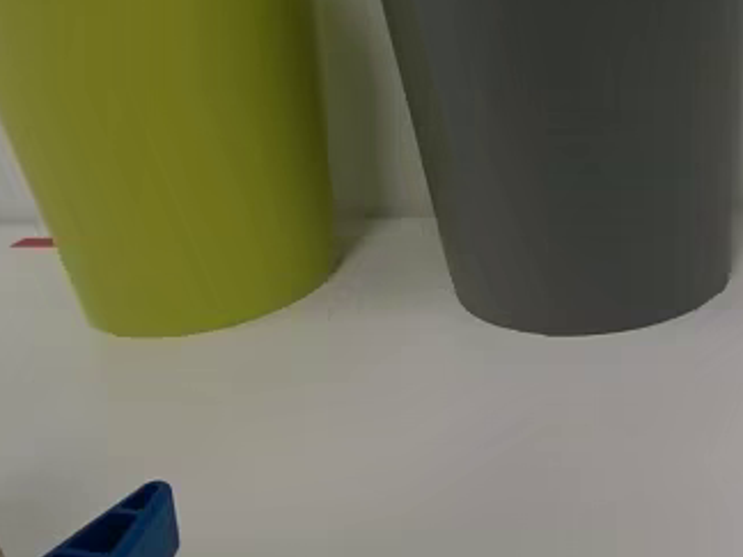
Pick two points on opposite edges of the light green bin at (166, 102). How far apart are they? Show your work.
Actual size ≈ 16.0 cm
Edge pixels: (8, 129), (316, 99)
Size in the image = √((316 − 8)² + (129 − 99)²) = 309 px
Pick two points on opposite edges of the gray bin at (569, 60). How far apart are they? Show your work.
Actual size ≈ 15.8 cm
Edge pixels: (412, 107), (741, 59)
Size in the image = √((741 − 412)² + (107 − 59)²) = 332 px
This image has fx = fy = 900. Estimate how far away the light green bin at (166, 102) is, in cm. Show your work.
Depth = focal length × actual size / size in the image = 900 × 16.0 / 309 = 46.6 cm
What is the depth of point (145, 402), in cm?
43.0
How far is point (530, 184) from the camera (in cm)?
41.3
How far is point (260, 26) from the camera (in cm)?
46.6
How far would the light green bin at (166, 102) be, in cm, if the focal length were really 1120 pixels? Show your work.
Depth = focal length × actual size / size in the image = 1120 × 16.0 / 309 = 58.0 cm
